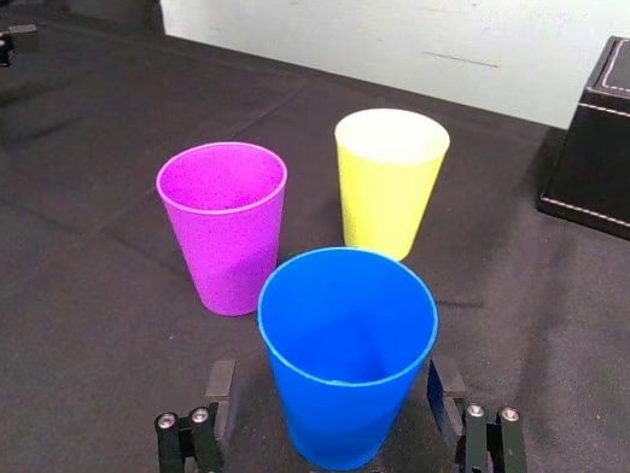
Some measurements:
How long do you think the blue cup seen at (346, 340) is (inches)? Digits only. 3.3
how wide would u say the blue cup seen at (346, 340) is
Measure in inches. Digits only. 2.4
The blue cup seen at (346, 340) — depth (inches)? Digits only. 8.6
